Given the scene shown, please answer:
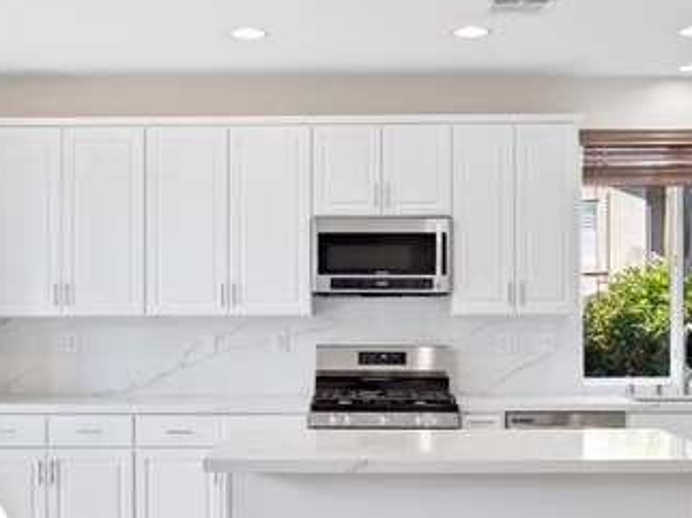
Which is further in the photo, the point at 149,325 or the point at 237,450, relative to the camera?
the point at 149,325

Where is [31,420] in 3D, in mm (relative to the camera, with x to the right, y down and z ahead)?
(-1528, 783, 5071)

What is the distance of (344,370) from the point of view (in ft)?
18.2

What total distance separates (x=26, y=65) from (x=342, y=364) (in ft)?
7.25

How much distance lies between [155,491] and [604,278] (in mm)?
2659

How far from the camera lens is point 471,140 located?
17.6 feet

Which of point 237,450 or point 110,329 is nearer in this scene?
point 237,450

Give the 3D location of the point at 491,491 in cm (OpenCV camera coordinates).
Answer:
(46, 74, 335)

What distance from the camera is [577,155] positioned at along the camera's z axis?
17.6 ft

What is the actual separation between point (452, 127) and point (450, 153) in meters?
0.13

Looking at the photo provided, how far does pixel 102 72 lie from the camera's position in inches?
216

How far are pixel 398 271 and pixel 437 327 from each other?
48 cm

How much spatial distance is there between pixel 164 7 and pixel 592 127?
2.46 m

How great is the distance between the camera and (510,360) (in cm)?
560

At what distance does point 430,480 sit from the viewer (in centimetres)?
336

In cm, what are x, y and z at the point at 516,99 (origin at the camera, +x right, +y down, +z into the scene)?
(90, -84, 566)

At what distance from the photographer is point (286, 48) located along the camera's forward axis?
499 centimetres

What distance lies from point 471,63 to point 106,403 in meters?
2.50

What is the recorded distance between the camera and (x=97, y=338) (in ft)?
18.4

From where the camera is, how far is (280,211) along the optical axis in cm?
535
